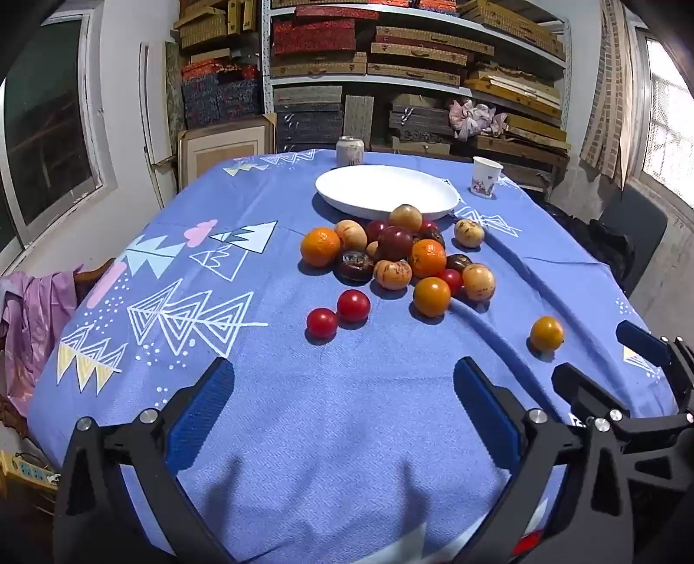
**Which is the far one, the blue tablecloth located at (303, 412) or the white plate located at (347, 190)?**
The white plate

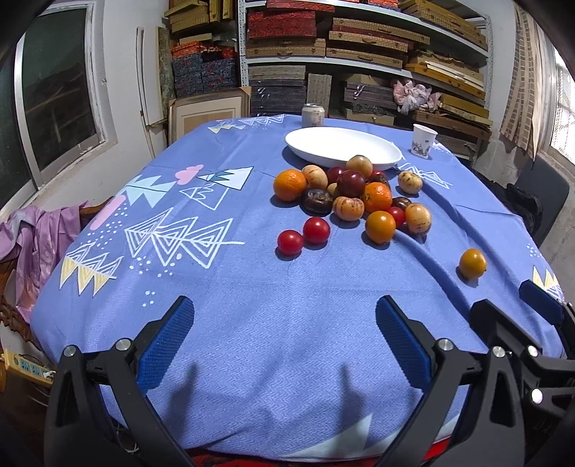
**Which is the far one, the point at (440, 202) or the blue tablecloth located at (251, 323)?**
The point at (440, 202)

